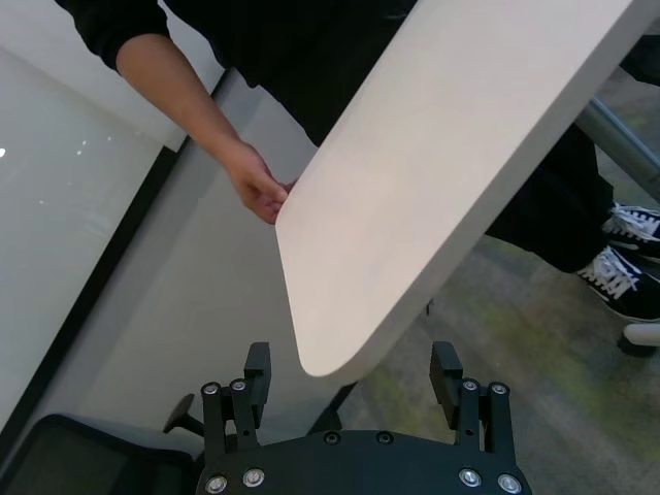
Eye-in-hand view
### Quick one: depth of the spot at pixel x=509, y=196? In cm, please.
21.7

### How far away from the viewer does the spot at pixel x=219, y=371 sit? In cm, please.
163.2

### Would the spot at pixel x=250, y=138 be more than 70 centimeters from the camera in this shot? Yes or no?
Yes.

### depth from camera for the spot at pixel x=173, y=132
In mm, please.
1318

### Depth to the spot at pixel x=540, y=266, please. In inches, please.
46.8

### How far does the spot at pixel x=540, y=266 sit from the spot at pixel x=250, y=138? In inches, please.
40.2

